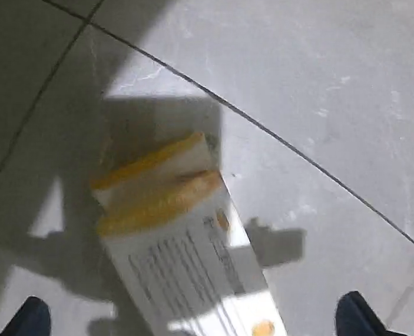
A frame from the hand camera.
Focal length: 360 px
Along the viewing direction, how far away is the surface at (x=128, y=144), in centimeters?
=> 21.2 centimeters.
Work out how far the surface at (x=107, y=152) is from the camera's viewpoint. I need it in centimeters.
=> 21.1 centimeters.
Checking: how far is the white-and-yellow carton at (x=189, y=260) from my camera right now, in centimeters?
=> 18.9 centimeters.
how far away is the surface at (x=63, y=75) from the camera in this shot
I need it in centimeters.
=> 20.4 centimeters.
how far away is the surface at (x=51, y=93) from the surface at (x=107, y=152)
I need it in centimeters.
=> 5.1 centimeters.
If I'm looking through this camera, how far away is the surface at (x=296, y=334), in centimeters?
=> 23.7 centimeters.
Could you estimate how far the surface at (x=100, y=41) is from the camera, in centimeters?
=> 20.6 centimeters.
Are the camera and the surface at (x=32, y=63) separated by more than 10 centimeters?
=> Yes.
